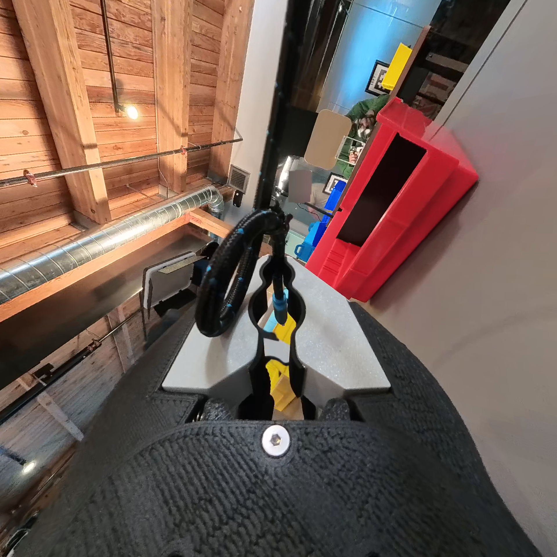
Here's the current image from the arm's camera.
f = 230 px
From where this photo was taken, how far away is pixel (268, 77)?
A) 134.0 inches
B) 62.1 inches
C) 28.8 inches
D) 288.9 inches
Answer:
A) 134.0 inches
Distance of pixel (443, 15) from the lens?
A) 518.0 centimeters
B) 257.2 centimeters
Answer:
B) 257.2 centimeters
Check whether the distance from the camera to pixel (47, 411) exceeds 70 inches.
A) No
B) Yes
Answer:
B) Yes
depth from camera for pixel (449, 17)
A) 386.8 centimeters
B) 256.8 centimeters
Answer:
B) 256.8 centimeters
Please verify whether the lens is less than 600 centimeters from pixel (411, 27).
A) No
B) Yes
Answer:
B) Yes
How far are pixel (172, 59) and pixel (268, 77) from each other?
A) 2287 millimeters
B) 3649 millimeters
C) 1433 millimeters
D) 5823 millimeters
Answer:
C) 1433 millimeters
